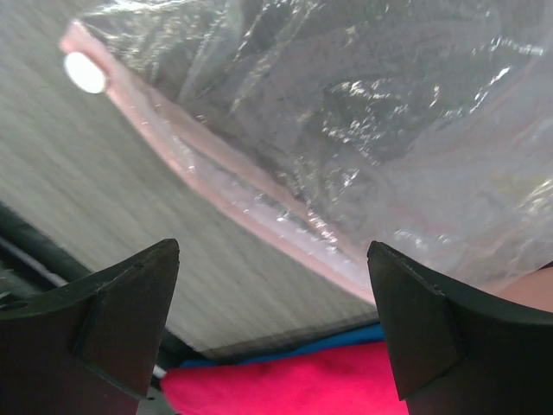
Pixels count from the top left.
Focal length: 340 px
Prompt: how much distance between gripper fingers and the pinkish zipper seen at column 233, row 186
1. 3.4 inches
2. 1.8 inches
Response: 2

